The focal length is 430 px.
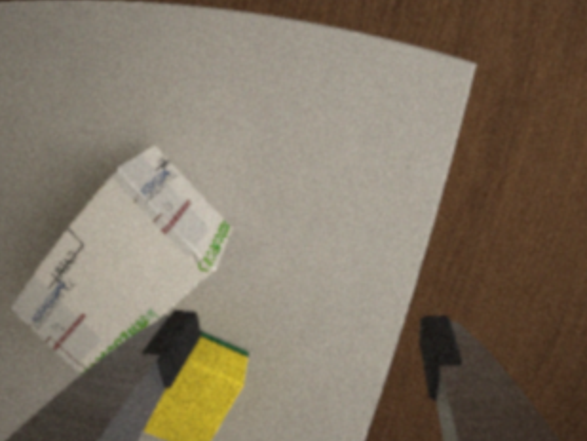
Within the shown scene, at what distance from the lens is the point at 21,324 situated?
29.5 cm

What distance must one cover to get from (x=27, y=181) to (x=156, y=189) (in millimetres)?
119

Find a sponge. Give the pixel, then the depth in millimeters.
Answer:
(200, 394), 263 millimeters

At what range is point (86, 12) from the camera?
217 mm

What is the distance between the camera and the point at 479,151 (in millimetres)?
842

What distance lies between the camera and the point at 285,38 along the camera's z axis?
0.726 ft

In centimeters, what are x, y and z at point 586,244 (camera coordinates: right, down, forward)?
(73.1, 5.5, 90.7)

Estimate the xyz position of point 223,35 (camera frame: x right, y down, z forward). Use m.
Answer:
(-0.041, -0.101, 0.221)

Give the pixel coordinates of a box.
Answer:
[122,261]

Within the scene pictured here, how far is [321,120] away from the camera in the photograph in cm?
23.6

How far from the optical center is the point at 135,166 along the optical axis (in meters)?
0.208

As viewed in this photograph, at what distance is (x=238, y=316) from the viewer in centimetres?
28.3

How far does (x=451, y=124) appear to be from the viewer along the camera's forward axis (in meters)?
0.234
